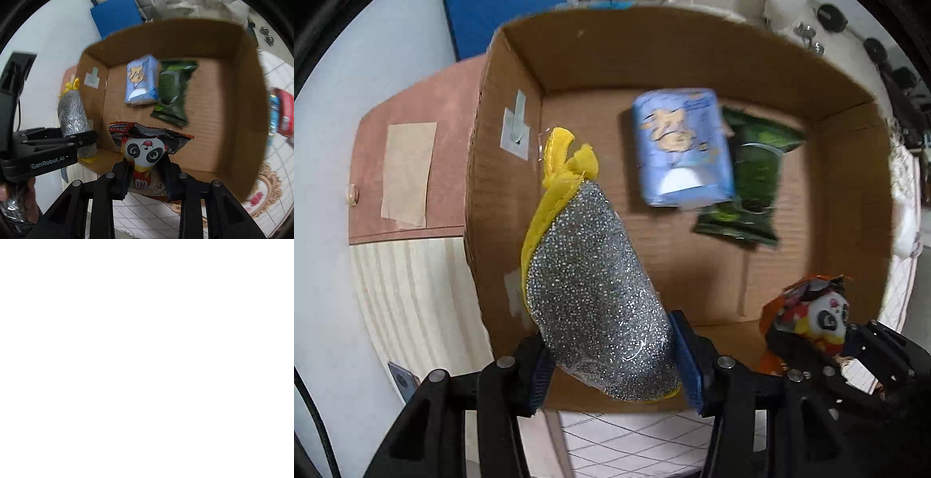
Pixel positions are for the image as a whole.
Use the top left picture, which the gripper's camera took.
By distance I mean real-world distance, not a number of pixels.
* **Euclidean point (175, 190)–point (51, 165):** 10 cm.
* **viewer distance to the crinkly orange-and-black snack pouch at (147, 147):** 9 cm.
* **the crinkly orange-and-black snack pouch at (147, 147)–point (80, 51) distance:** 71 cm.
